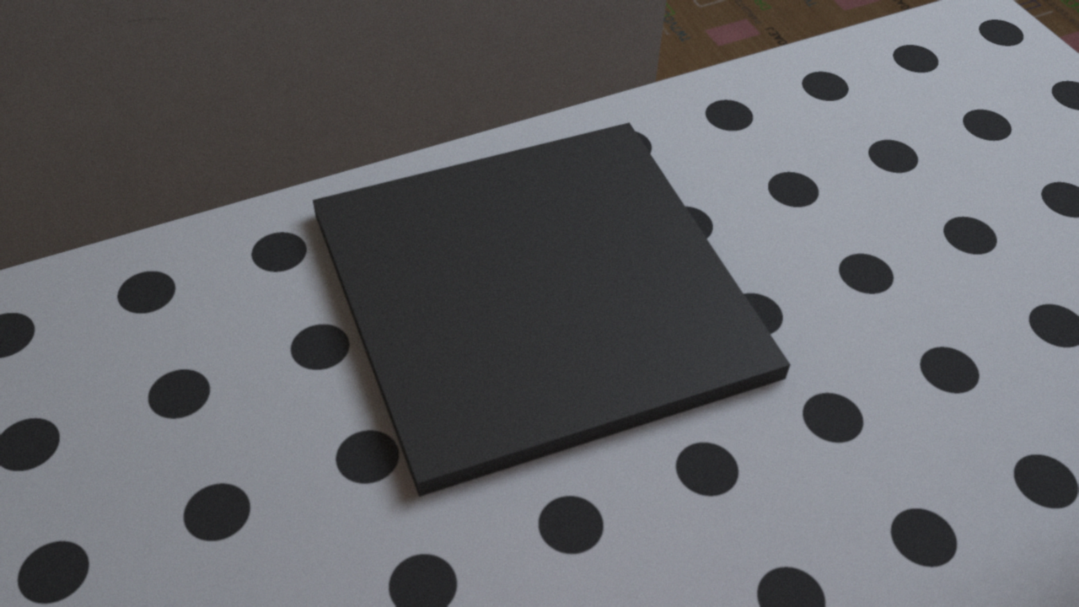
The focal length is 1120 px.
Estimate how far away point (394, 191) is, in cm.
28.8
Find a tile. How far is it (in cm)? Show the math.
Position in the image: (539, 303)
Opposite edges: (364, 349), (706, 239)
Size in the image = √((706 − 364)² + (349 − 239)²) = 359 px
Physical size ≈ 8.9 cm
Depth = focal length × physical size ÷ size in the image = 1120 × 8.9 ÷ 359 = 27.8 cm
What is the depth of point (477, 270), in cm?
27.1
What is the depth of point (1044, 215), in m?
0.297
